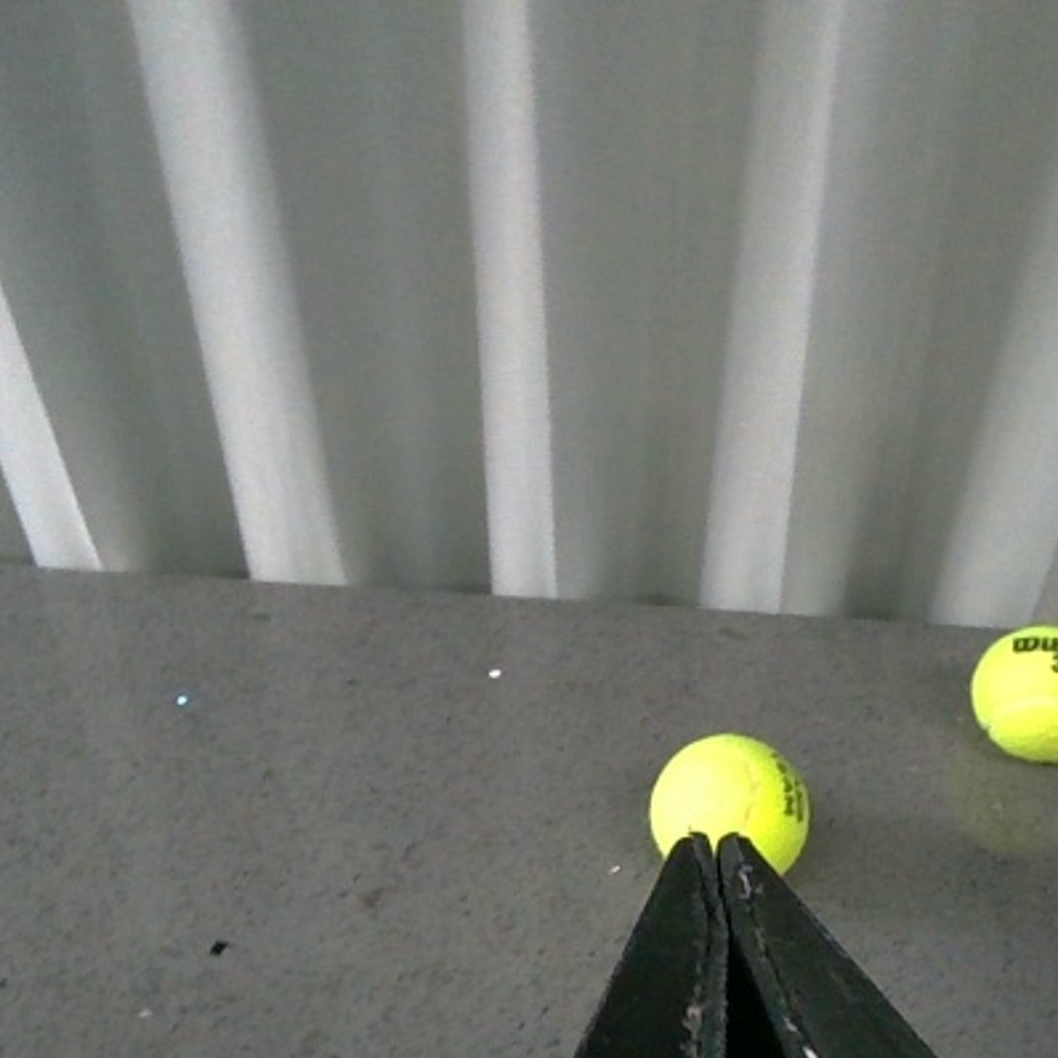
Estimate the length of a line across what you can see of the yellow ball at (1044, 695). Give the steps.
Actual span ≈ 6.7 cm
Edges: (1044, 626), (1044, 761)
Span in pixels = 761 - 626 = 135 px
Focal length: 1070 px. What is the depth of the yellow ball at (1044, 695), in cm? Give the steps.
Depth = focal length * actual span / span in pixels = 1070 * 6.7 / 135 = 53.1 cm
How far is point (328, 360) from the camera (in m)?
0.589
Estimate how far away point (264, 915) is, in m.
0.443
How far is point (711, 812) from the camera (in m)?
0.431
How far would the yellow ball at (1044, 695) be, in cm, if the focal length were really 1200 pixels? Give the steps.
Depth = focal length * actual span / span in pixels = 1200 * 6.7 / 135 = 59.6 cm
